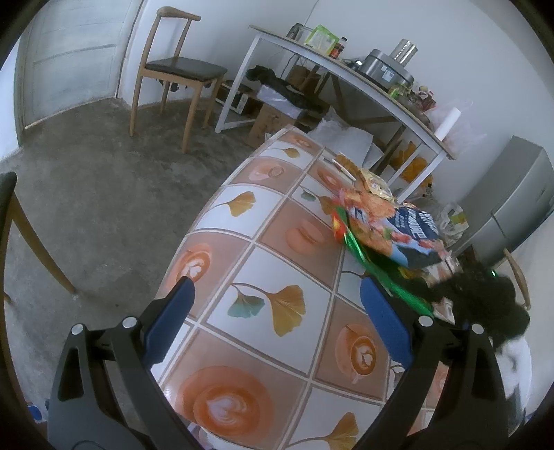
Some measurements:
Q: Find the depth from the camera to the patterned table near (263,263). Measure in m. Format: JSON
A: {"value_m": 0.197}
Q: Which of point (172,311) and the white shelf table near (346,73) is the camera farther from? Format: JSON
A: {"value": "white shelf table near (346,73)"}
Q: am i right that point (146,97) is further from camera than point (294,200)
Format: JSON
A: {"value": true}
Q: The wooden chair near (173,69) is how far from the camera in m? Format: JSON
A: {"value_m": 0.686}
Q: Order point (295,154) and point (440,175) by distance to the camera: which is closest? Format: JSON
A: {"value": "point (295,154)"}
